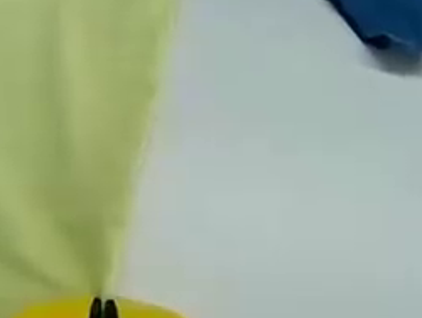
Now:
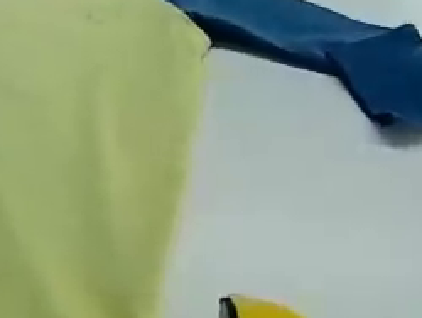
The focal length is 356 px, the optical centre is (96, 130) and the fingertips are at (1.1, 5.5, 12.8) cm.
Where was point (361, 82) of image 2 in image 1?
[353, 5]
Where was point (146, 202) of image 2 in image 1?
[112, 111]
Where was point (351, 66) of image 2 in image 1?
out of view
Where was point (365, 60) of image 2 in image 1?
out of view
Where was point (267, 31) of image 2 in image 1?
out of view
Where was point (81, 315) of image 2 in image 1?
[40, 243]
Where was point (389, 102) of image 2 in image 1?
[383, 26]
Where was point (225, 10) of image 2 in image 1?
out of view
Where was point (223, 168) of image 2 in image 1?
[202, 76]
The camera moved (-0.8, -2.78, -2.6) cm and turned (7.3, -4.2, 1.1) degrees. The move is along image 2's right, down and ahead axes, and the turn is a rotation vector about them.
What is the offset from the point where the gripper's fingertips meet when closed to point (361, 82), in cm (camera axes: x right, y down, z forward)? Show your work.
Match in image 1: (353, 5)
Lens distortion: too large to triangulate
Depth by eye ≈ 20.1 cm
Right of the camera ≈ 18.9 cm
Down from the camera ≈ -3.4 cm
Offset = (right, down, depth) - fingertips = (18.9, -3.4, 20.1) - (1.1, 5.5, 12.8) = (17.8, -8.9, 7.3) cm
Would closing now pinch that exact spot? no
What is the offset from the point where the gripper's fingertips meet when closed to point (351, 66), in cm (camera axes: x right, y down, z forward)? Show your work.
Match in image 1: out of view, so can't triangulate
Depth by eye ≈ 21.0 cm
Right of the camera ≈ 18.8 cm
Down from the camera ≈ -4.7 cm
Offset = (right, down, depth) - fingertips = (18.8, -4.7, 21.0) - (1.1, 5.5, 12.8) = (17.7, -10.2, 8.2) cm
Would closing now pinch that exact spot? no
